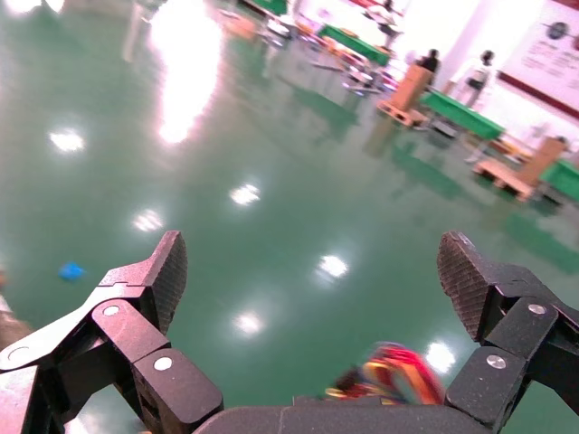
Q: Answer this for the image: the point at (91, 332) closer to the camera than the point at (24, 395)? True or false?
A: False
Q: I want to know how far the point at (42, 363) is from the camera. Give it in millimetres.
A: About 85 mm
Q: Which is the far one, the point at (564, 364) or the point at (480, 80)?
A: The point at (480, 80)
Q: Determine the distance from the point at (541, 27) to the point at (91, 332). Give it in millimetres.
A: About 4421 mm
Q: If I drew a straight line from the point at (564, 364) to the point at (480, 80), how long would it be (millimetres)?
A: About 4196 mm
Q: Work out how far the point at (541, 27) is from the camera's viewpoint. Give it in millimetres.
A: About 3490 mm
